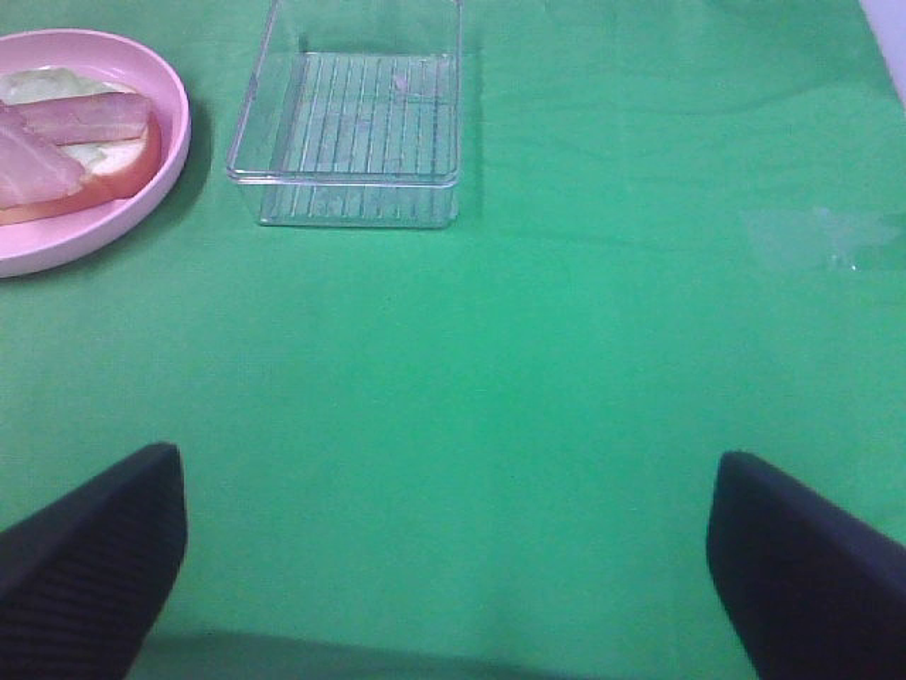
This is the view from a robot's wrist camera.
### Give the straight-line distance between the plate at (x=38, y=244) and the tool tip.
387 mm

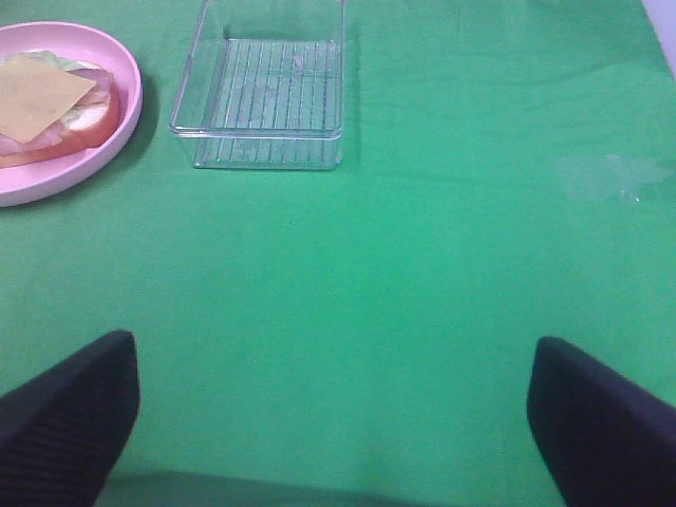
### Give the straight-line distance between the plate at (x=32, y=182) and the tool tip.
383 mm

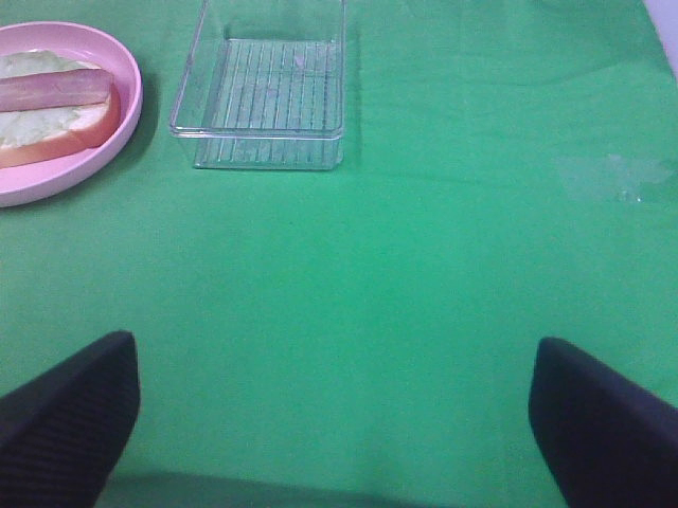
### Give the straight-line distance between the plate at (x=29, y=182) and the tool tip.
387 mm

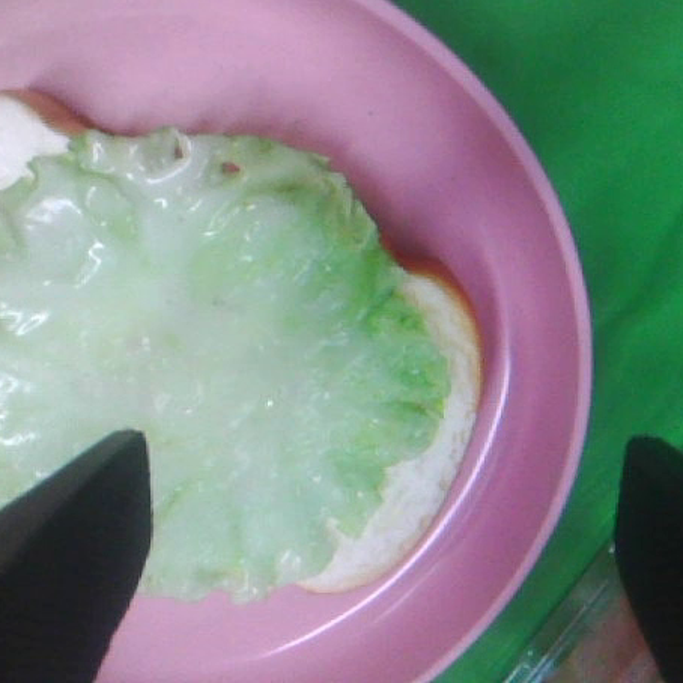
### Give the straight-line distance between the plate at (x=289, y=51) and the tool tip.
101 mm

